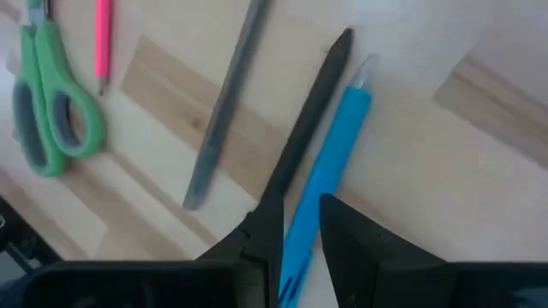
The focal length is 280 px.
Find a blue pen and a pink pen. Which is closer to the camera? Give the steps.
Blue pen: at (354, 103), depth ≈ 12.3 cm
Pink pen: at (101, 58), depth ≈ 17.2 cm
Depths: 12.3 < 17.2
Closer to the camera: blue pen
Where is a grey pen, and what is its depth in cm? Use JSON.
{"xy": [235, 79], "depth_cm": 15.0}
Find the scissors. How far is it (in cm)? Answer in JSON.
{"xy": [46, 89], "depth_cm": 18.2}
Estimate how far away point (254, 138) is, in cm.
15.2
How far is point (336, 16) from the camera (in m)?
0.13
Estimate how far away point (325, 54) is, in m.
0.14
